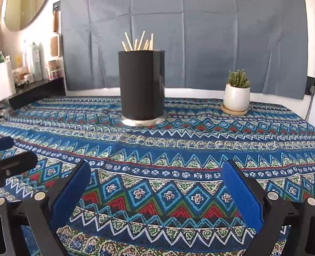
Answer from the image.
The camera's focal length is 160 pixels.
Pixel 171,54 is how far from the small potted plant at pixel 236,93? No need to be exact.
I'd say 0.31 m.
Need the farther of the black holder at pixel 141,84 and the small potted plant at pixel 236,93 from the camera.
The small potted plant is the farther one.
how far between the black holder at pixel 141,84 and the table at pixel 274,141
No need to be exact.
roughly 0.31 m
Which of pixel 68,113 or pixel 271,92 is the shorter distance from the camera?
pixel 68,113
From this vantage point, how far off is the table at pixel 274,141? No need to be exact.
It's 0.28 m away.
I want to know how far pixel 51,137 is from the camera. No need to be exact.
Around 0.31 m.
